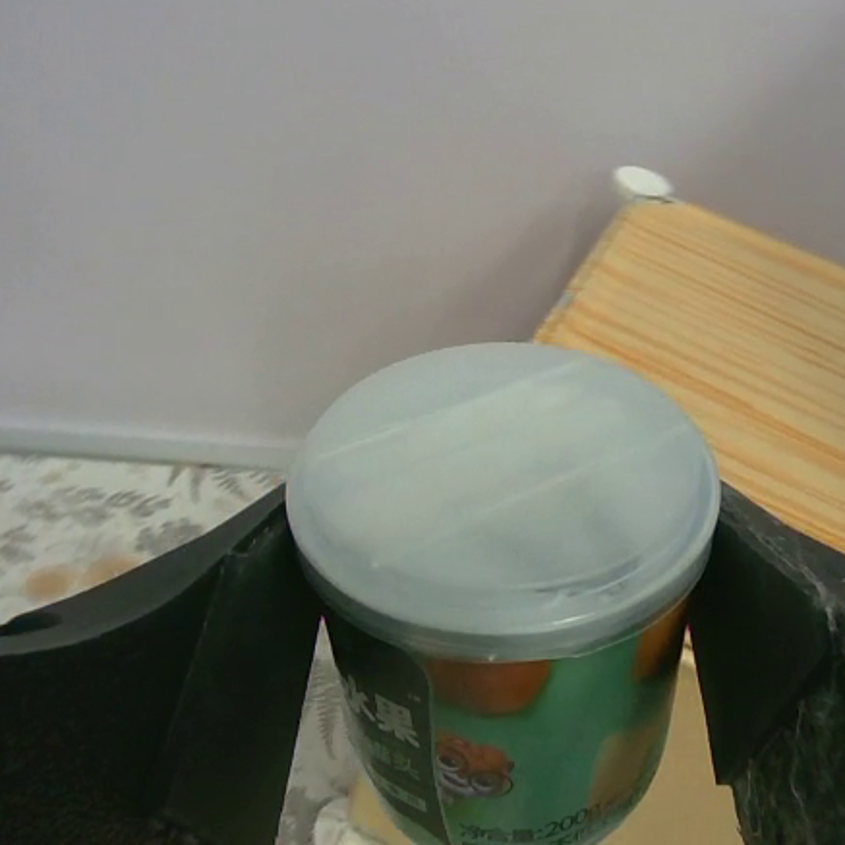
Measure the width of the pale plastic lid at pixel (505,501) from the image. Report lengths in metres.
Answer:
0.062 metres.
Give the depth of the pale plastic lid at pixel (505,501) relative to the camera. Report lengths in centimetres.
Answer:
10.6 centimetres.
